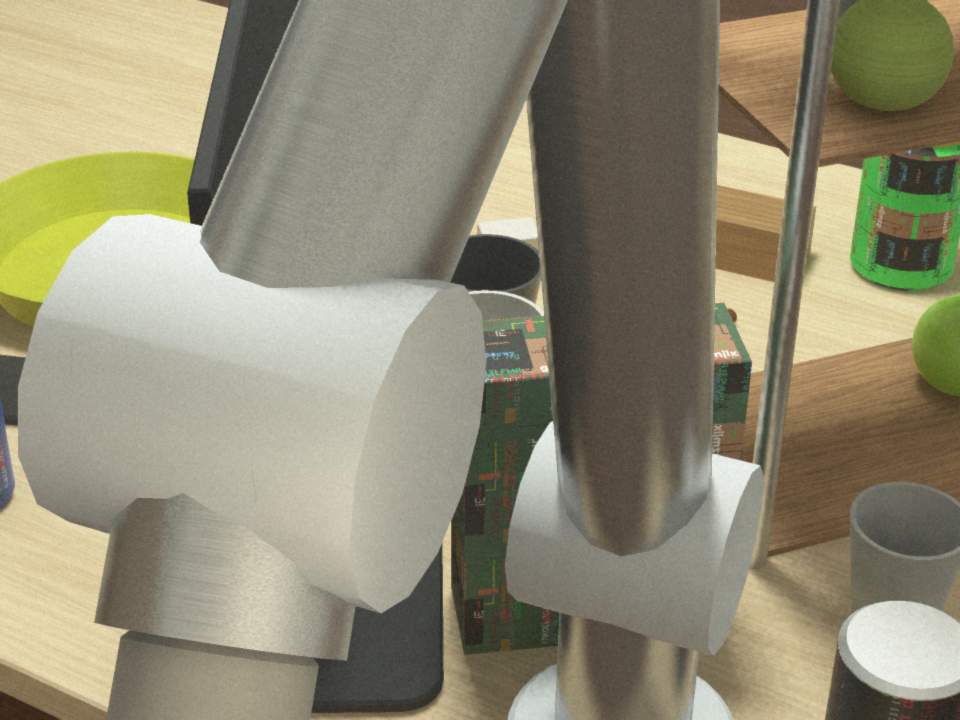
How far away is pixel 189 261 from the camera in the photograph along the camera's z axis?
0.517 metres

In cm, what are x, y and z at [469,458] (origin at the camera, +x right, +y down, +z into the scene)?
(-0.3, 3.1, 56.8)

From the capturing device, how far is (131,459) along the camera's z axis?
0.504 meters

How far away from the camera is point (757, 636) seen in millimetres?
1109

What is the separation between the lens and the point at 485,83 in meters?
0.522

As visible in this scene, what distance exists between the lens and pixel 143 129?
1.653 metres

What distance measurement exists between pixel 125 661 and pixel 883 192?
3.269 feet

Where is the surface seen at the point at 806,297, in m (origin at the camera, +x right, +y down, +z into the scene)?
(0.259, -0.049, 1.427)

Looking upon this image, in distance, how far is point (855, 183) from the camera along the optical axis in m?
1.580

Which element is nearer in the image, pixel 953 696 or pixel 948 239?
pixel 953 696

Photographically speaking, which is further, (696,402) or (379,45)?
(696,402)

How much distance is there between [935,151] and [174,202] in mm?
622

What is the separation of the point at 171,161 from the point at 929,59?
0.719m

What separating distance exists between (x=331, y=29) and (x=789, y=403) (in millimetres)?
837

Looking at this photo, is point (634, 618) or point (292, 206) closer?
point (292, 206)

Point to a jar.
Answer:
(908, 218)

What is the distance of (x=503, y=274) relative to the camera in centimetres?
136.5

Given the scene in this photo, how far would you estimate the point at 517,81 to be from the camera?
0.533 meters
